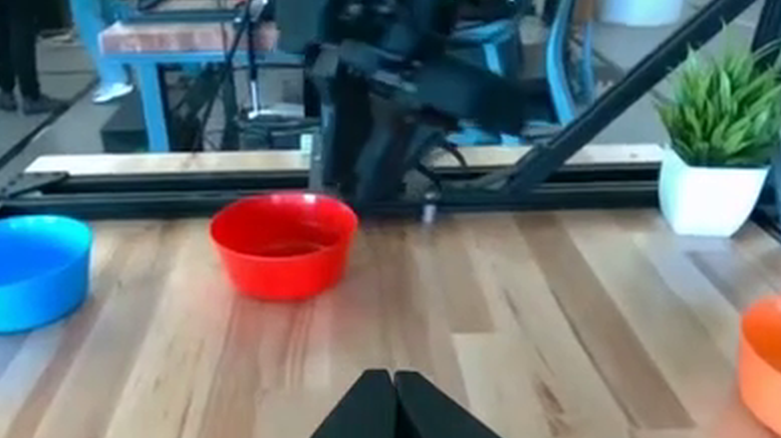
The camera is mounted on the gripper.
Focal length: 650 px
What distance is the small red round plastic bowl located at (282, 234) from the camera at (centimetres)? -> The estimated depth of the small red round plastic bowl located at (282, 234) from the camera is 57.6 cm.
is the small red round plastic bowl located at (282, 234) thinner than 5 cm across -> nope
